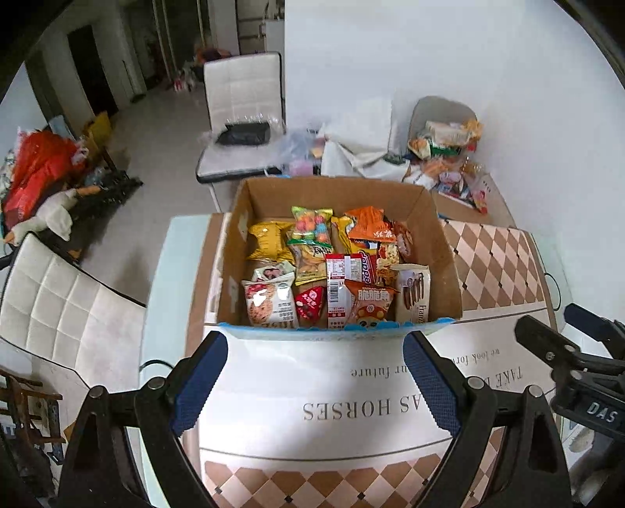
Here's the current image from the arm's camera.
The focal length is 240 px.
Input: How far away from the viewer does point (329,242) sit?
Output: around 0.41 m
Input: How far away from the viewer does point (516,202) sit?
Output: around 0.72 m
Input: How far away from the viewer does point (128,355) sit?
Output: around 0.58 m
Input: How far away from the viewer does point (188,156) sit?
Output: around 1.63 m
